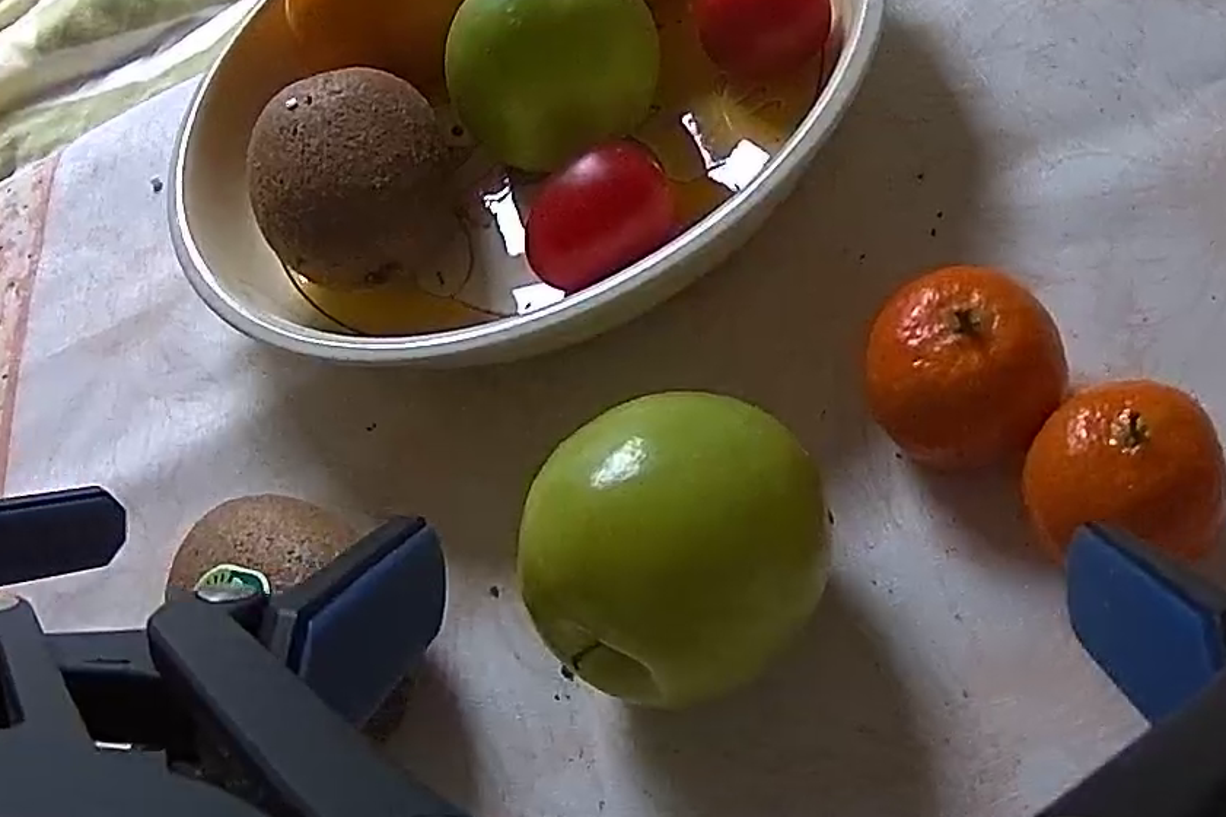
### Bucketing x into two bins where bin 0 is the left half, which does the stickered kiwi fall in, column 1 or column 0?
Column 0

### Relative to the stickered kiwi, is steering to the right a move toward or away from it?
Away from

